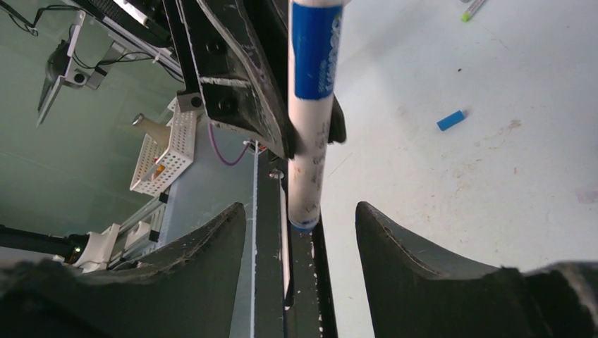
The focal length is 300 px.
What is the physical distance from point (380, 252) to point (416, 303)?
1.23 inches

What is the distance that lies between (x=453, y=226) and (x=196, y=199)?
607mm

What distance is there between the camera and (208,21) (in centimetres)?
14.6

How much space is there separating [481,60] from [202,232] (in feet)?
1.388

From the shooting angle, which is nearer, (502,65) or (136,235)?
(502,65)

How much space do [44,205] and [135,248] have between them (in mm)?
1186

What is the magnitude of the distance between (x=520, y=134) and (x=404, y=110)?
0.511 ft

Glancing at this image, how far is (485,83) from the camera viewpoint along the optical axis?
370 mm

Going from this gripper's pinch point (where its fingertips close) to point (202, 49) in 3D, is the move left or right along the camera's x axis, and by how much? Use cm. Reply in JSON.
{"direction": "left", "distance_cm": 4.8}

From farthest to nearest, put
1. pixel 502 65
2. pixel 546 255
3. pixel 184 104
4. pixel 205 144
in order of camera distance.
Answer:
pixel 205 144, pixel 502 65, pixel 546 255, pixel 184 104

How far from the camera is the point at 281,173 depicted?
0.562 metres

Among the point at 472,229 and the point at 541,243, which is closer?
the point at 541,243

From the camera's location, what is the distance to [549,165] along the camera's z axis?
286mm

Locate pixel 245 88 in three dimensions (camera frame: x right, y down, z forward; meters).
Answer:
(-0.025, -0.036, 0.136)

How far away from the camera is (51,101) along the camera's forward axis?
0.765 m

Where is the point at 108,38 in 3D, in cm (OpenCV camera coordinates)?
(-51.4, -35.0, 80.1)

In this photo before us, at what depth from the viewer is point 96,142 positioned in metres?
1.519

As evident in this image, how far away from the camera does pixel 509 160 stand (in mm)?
313

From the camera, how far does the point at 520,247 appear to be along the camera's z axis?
0.896 ft

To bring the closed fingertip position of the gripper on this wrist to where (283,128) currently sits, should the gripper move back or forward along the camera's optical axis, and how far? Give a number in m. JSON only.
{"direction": "back", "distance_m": 0.043}

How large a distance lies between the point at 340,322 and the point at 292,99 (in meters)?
0.334

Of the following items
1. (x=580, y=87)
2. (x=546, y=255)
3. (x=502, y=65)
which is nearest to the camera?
(x=546, y=255)

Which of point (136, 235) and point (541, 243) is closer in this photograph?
point (541, 243)

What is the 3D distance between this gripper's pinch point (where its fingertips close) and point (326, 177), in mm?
339

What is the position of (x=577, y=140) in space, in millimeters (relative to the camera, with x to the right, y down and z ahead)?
(257, -27, 280)

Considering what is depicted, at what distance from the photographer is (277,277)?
17.73 inches

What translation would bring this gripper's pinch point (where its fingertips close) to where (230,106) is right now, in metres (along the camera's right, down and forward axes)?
(-0.036, -0.051, 0.009)
